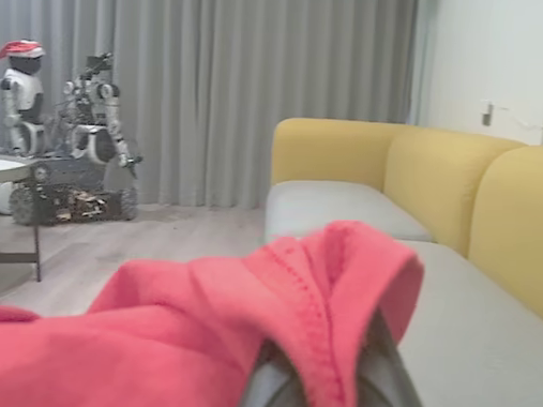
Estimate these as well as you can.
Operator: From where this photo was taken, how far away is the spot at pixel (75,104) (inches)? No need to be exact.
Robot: 128 in
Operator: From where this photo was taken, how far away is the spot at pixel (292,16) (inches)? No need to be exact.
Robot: 139 in
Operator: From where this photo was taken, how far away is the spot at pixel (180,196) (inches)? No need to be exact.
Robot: 147 in
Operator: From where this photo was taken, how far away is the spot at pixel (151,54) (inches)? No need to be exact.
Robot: 141 in
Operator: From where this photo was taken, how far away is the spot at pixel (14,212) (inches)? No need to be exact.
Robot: 118 in
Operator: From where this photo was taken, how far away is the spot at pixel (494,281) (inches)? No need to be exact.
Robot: 53 in
